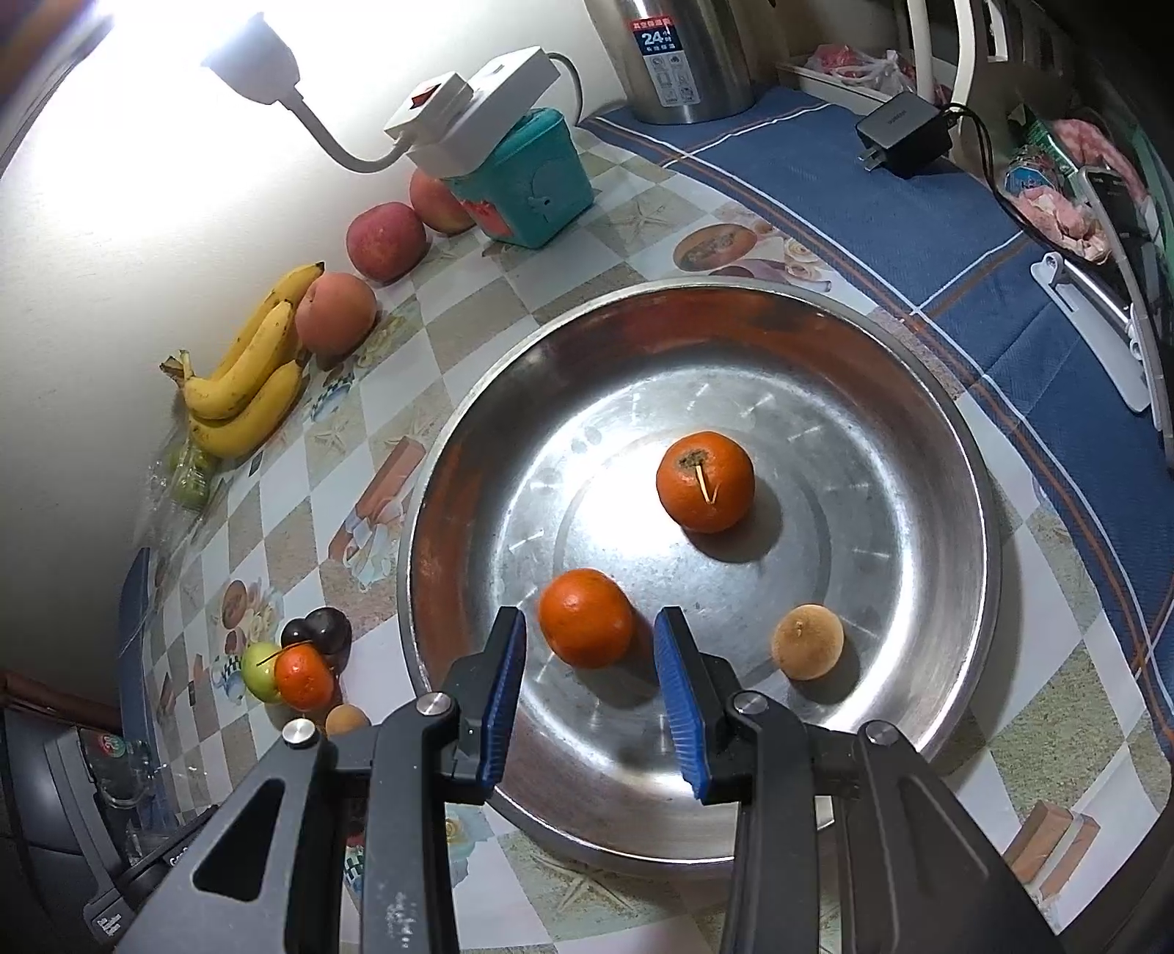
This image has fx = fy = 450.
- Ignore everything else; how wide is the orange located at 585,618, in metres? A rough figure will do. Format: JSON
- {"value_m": 0.03}
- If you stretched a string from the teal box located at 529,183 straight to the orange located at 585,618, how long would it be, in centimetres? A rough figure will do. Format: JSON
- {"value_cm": 26}
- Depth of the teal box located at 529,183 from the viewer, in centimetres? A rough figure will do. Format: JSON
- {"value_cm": 23}
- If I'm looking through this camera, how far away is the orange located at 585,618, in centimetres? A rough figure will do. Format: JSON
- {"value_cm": 15}
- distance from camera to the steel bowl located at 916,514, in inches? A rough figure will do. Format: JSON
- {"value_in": 5}
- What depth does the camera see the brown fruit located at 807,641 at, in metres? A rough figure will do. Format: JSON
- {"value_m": 0.13}
